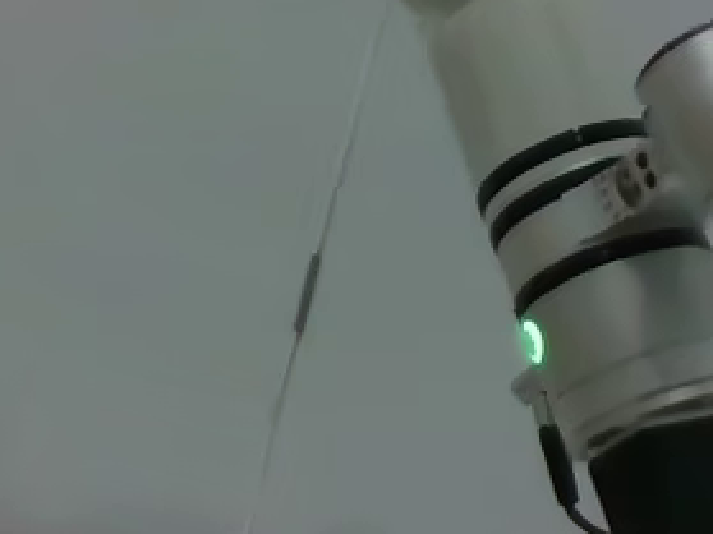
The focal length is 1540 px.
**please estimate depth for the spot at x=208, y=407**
83.5cm

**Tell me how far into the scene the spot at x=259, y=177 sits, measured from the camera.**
81.6cm

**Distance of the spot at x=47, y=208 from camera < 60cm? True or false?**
false

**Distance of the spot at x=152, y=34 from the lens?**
79.6cm

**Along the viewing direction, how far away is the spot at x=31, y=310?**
81.3cm

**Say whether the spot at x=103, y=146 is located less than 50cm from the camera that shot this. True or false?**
false

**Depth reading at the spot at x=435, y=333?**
84.6cm

